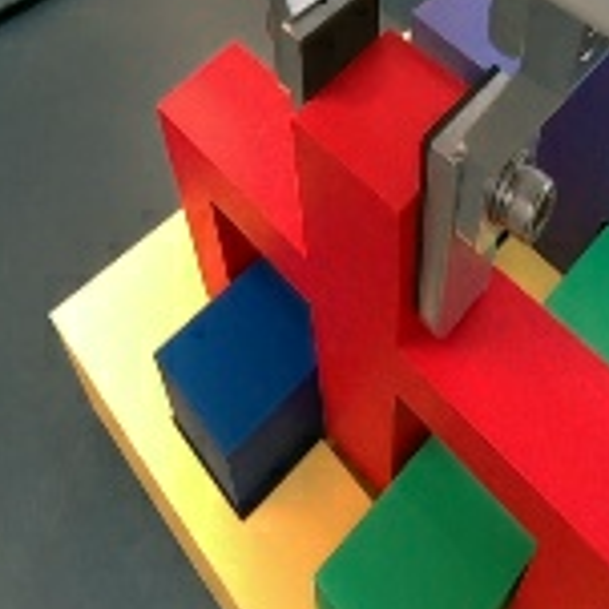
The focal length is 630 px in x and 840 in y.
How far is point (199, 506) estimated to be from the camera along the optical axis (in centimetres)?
19.9

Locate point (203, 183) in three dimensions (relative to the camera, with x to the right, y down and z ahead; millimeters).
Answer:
(-28, -26, 185)

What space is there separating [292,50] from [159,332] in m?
0.125

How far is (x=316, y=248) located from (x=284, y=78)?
2.9 cm

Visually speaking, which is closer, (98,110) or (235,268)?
(235,268)

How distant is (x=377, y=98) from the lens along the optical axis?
5.12 inches

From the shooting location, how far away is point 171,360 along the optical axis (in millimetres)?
191

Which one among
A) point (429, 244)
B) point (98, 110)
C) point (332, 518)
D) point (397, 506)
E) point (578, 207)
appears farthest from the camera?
point (98, 110)

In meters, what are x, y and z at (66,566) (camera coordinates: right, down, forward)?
(-0.093, 0.077, 0.249)

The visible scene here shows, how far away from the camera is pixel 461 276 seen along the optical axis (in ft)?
0.414

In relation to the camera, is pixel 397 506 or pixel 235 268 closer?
pixel 397 506

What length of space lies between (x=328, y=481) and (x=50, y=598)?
4.77 inches

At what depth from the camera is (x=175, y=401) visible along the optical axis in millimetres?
200

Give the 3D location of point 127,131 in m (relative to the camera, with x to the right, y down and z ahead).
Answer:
(-0.099, -0.072, 0.368)

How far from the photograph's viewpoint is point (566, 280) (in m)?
0.198

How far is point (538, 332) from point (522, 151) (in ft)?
0.135

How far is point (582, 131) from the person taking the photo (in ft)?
0.675

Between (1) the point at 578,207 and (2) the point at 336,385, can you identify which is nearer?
(2) the point at 336,385

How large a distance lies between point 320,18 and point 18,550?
20.8 centimetres

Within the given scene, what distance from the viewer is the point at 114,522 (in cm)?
25.6

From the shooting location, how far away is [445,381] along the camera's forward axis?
0.134 metres

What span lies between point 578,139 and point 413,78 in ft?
0.338

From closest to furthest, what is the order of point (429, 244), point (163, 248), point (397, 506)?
point (429, 244) < point (397, 506) < point (163, 248)
